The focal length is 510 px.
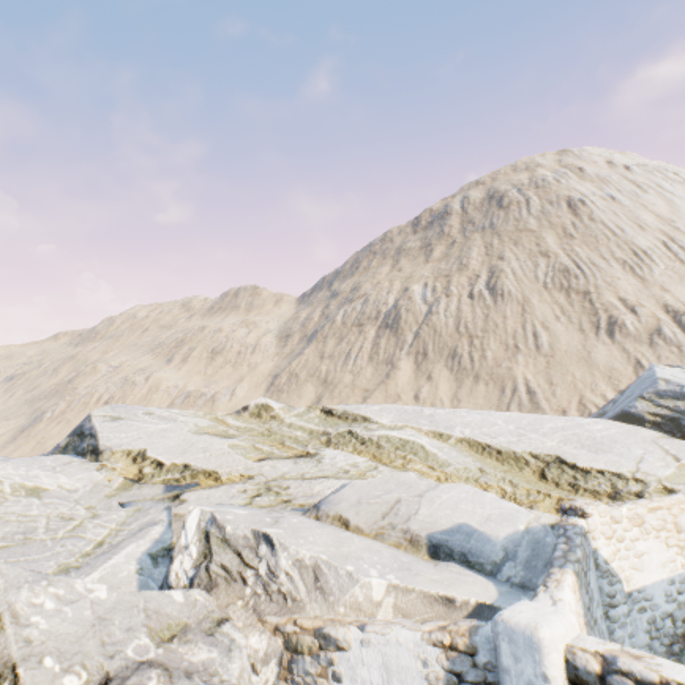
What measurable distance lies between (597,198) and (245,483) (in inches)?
2996

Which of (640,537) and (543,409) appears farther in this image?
(543,409)

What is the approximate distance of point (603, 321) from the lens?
52613 millimetres

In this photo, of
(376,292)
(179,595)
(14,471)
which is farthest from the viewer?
(376,292)

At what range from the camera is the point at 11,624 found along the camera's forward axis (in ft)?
17.9

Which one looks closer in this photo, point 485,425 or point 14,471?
point 14,471

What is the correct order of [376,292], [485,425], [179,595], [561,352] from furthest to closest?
[376,292] > [561,352] > [485,425] > [179,595]

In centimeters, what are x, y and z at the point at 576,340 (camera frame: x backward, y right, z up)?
(-5205, 2356, 41)

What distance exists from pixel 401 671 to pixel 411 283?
70.7m

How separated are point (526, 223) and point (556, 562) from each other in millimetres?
72479

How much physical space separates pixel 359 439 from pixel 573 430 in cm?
788

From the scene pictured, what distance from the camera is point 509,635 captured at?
227 inches

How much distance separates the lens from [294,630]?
703 cm

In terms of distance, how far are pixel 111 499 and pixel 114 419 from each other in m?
4.57

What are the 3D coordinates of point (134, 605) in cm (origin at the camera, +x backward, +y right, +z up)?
(-648, -261, -326)

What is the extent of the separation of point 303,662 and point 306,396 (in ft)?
182

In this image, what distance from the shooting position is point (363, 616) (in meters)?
7.39

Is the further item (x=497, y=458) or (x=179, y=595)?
(x=497, y=458)

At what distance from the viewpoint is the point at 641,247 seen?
2425 inches

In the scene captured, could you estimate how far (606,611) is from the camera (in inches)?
410

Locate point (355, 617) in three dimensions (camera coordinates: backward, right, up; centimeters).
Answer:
(-702, 16, -363)

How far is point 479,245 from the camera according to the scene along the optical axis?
74.9 m

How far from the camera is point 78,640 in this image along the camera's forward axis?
566 centimetres
